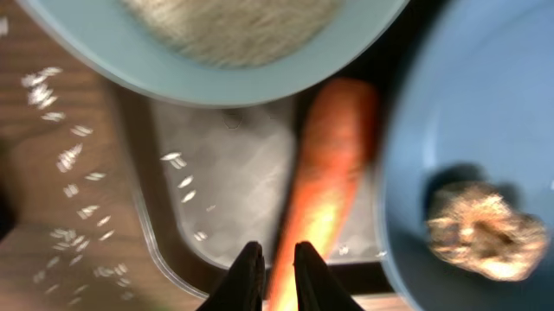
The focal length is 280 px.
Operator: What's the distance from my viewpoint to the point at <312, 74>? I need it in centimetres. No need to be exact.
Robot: 8 cm or so.
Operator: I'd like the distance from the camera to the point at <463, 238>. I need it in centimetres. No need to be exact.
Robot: About 14 cm.
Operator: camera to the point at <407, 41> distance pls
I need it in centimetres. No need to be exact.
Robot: Depth: 12 cm.
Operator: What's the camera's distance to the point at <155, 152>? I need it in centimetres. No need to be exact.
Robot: 14 cm.
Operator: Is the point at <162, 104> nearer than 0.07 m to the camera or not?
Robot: No
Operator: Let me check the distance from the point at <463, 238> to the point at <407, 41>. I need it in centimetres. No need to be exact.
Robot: Best guess: 10 cm.
